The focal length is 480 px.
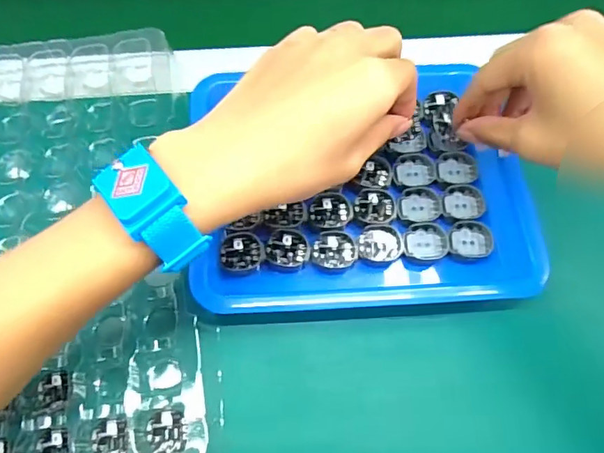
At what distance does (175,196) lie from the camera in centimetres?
19.4

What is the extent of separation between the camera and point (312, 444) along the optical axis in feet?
0.917

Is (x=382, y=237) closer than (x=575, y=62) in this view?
No

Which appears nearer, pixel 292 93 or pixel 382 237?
pixel 292 93

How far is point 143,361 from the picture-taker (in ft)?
0.922

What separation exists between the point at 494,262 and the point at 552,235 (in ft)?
0.153

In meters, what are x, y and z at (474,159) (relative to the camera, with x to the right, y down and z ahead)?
(0.119, -0.047, 0.342)

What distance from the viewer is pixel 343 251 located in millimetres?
312

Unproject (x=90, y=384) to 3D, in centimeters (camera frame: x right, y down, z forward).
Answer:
(-12.3, 9.2, 27.5)

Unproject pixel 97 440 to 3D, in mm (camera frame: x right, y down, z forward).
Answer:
(-115, 120, 265)

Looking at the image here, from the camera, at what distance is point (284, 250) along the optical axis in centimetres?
30.9

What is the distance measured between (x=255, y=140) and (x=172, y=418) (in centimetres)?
16.7

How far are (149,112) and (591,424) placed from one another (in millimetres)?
347

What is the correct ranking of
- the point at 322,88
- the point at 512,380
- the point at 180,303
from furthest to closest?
the point at 512,380 > the point at 180,303 > the point at 322,88

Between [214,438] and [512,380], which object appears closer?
[214,438]

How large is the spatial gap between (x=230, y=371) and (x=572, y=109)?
0.229 meters

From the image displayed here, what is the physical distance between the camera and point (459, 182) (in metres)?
0.340

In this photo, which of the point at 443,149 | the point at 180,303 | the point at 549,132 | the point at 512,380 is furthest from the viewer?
the point at 443,149

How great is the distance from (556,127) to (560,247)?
0.368ft

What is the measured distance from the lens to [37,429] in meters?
0.256

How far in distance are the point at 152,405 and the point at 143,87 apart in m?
0.234

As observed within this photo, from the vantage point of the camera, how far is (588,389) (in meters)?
0.309

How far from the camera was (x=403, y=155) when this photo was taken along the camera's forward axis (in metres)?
0.342
